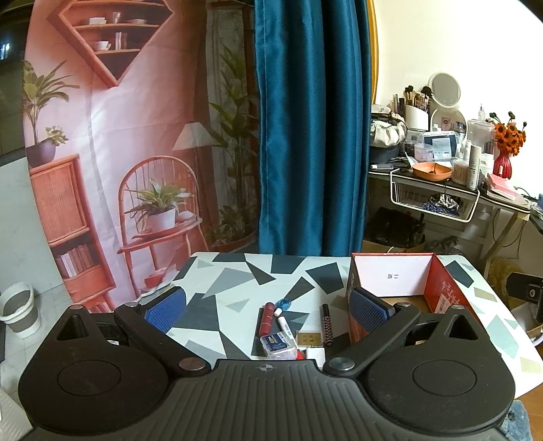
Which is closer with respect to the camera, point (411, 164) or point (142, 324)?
point (142, 324)

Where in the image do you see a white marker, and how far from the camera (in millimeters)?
[284,326], 520 millimeters

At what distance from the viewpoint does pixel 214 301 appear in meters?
0.627

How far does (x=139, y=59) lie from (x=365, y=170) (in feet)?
3.339

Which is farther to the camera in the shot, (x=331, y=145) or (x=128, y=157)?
(x=128, y=157)

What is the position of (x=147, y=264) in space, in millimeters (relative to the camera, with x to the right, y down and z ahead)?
(-553, 162, 1083)

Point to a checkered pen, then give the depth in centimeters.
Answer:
(326,326), 51.0 centimeters

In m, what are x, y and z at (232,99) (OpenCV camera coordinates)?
(-0.183, -0.691, 1.229)

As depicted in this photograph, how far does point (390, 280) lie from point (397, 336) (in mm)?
573

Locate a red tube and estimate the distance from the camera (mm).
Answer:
(266, 317), 543 mm

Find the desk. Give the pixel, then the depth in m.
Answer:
(238, 271), 0.756 m

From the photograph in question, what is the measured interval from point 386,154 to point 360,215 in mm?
283

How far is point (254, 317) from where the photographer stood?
1.870 ft

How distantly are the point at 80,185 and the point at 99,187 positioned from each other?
0.086 metres

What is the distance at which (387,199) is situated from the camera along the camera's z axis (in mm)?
1370

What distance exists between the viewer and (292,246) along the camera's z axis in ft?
2.777

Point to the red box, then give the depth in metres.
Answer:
(445, 295), 0.454 metres

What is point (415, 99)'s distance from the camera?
94.7 centimetres

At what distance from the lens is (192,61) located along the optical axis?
975 millimetres

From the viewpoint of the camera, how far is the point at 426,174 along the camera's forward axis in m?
0.747

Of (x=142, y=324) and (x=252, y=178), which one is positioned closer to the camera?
(x=142, y=324)

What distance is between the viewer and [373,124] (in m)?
0.859

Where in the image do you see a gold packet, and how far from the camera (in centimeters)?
(308,338), 50.1 centimeters
